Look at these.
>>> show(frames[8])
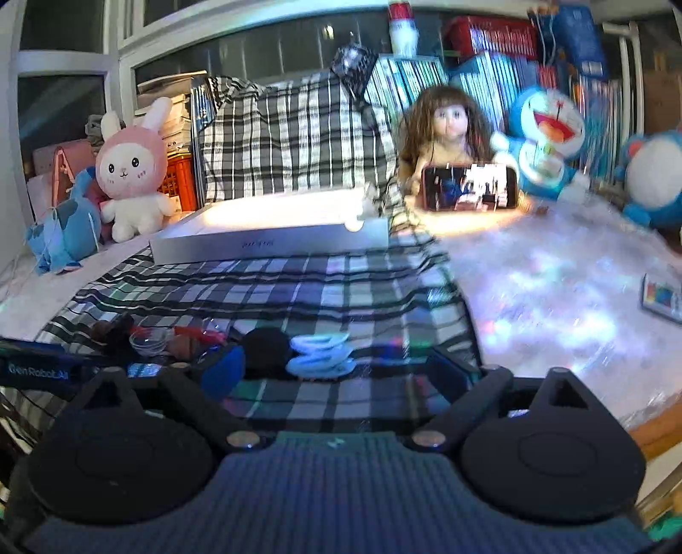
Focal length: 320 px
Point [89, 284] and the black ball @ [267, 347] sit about 12.2 inches from each other.
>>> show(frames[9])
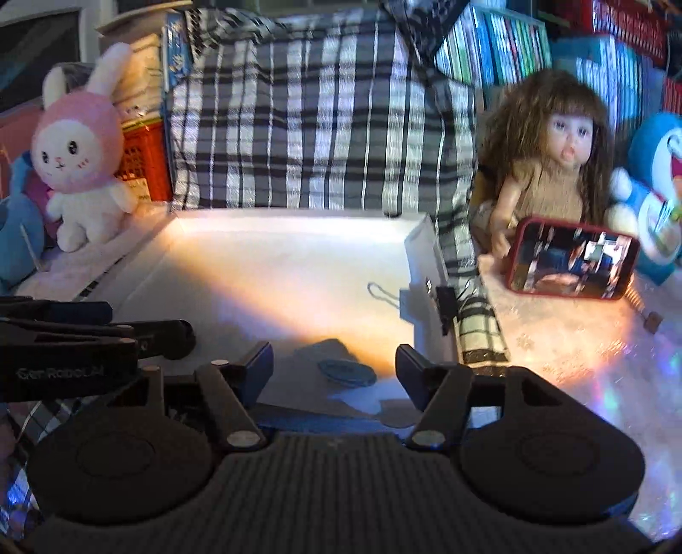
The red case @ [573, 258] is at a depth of 9.8 inches.
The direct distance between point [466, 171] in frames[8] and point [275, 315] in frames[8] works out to 15.2 inches.
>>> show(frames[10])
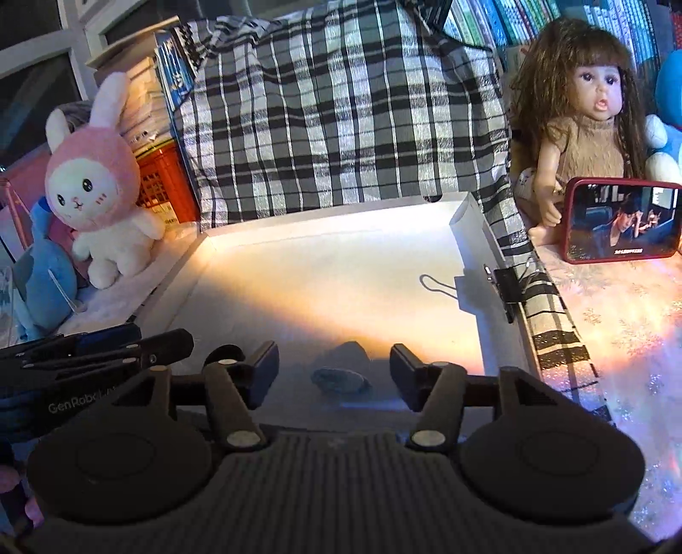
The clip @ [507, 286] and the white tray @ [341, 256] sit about 6.2 inches from each other.
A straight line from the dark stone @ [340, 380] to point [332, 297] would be 3.4 inches long.
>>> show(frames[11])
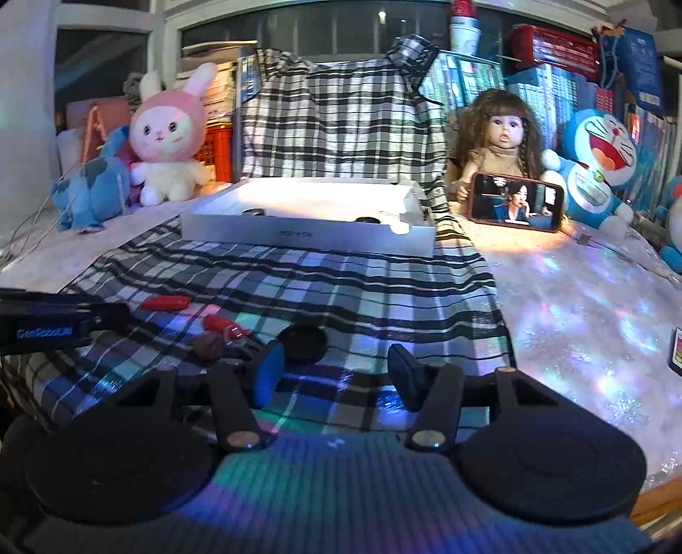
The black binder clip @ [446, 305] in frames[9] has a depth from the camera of 8.5 inches.
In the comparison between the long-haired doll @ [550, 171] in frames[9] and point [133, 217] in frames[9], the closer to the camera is the long-haired doll @ [550, 171] in frames[9].
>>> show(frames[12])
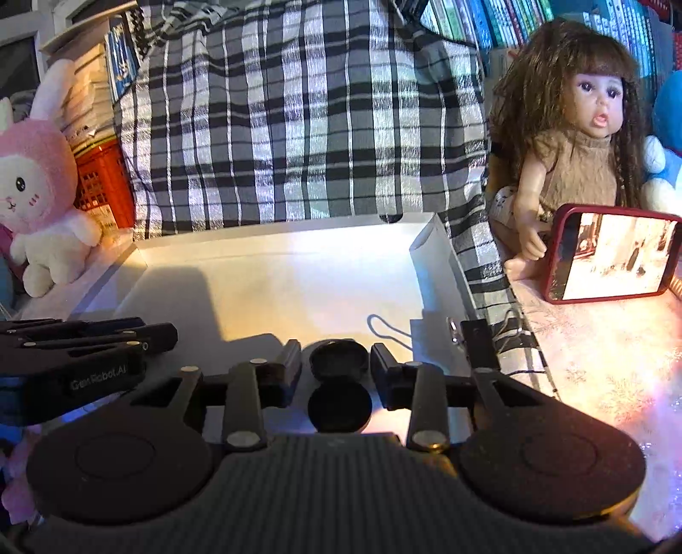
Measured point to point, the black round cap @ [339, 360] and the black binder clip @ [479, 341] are 3.1 inches apart.
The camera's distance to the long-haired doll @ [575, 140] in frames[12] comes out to 7.9 inches.
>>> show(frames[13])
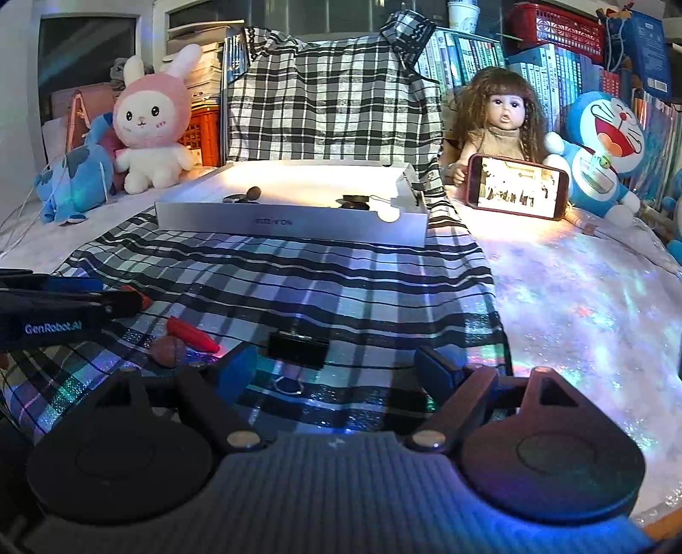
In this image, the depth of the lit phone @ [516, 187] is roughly 15.4 inches.
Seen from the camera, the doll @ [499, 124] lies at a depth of 16.1 inches.
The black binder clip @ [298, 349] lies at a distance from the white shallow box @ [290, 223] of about 6.3 inches.
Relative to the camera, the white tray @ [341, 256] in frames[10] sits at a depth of 11.8 inches.
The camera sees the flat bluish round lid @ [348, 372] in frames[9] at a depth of 8.0 inches.
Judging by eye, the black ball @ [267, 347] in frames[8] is 7.2 inches from the camera.
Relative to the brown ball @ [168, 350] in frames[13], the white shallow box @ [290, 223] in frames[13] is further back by 5.6 inches.
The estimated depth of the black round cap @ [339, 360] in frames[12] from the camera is 7.0 inches.
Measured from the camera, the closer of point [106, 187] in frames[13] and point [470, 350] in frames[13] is point [470, 350] in frames[13].
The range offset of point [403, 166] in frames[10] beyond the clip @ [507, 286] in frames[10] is 5.0 inches.
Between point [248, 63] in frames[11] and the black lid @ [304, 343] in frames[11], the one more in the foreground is the black lid @ [304, 343] in frames[11].
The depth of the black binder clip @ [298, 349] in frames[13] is 6.8 inches.
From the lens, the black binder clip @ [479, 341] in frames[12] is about 5.8 inches away.
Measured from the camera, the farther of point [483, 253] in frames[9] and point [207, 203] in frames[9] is point [207, 203] in frames[9].
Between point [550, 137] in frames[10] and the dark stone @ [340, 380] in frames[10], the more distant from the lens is point [550, 137] in frames[10].
